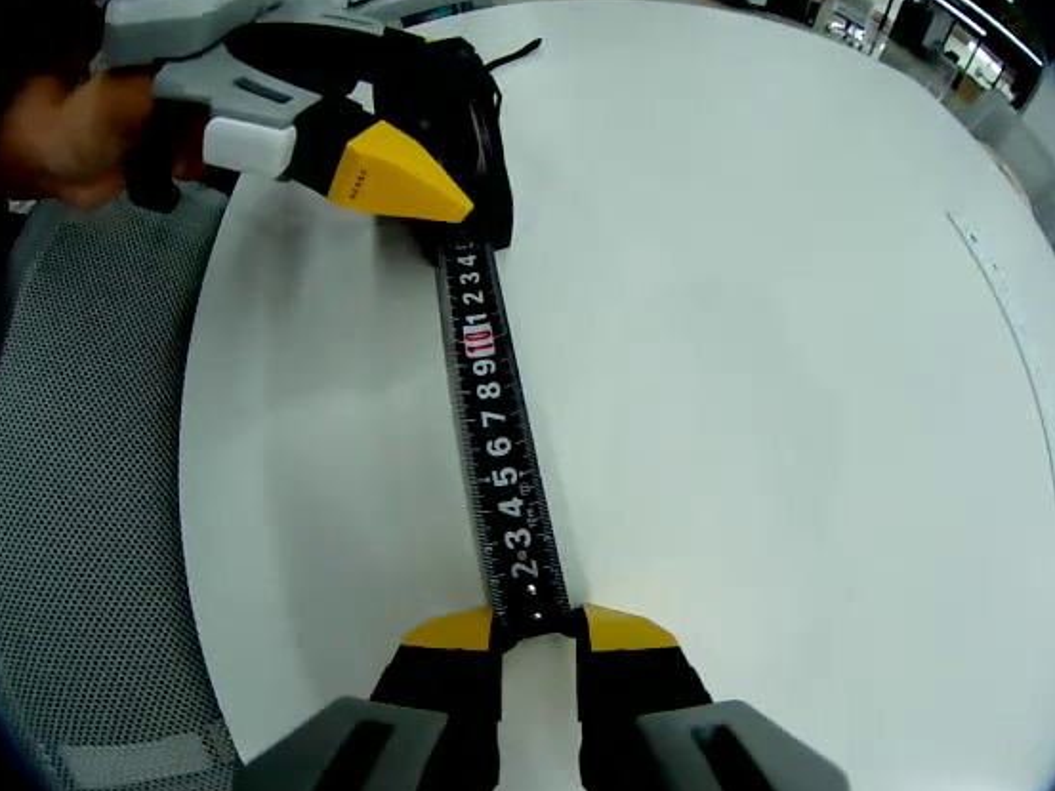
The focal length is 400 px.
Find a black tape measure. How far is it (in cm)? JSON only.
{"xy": [523, 576], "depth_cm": 11.3}
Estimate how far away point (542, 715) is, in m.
0.113
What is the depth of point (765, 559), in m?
0.125
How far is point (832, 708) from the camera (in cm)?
10.2
